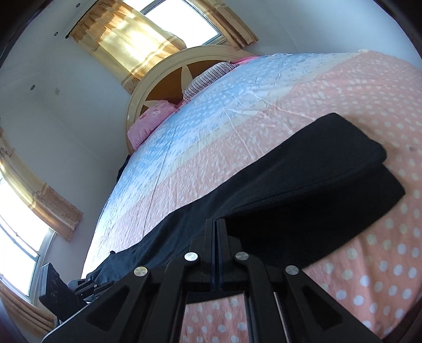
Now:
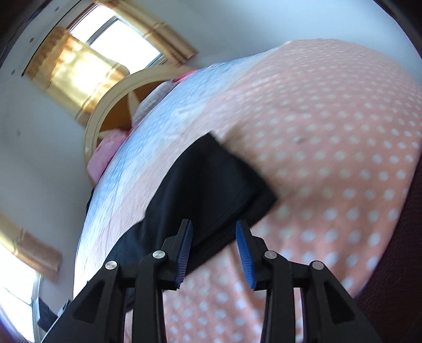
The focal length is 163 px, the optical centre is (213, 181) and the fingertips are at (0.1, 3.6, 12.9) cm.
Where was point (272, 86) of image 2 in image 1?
[373, 89]
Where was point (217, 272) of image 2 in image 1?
[341, 266]
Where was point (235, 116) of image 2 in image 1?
[343, 106]
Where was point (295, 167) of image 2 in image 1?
[409, 171]
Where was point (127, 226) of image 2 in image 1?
[190, 198]
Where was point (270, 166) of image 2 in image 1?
[393, 163]
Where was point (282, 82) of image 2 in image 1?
[382, 89]
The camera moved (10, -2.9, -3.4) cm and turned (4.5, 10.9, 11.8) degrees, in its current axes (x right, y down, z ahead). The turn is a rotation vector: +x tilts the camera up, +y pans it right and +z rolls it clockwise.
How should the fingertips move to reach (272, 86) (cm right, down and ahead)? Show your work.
In image 1: (373, 89)
Lens distortion: too large to triangulate
Estimated depth ≈ 22.3 cm
Right of the camera ≈ 9.9 cm
Down from the camera ≈ -15.8 cm
From the fingertips = (right, down, depth) - fingertips = (9.9, -15.8, 22.3) - (0.1, 3.6, 12.9) = (9.8, -19.4, 9.4) cm
Is that point where the fingertips would close? no
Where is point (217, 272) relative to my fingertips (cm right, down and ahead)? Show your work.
In image 1: (341, 266)
Lens distortion: too large to triangulate
Estimated depth ≈ 13.7 cm
Right of the camera ≈ 0.4 cm
Down from the camera ≈ 8.6 cm
From the fingertips = (right, down, depth) - fingertips = (0.4, 8.6, 13.7) - (0.1, 3.6, 12.9) = (0.3, 5.0, 0.8) cm
Is that point where the fingertips would close? no
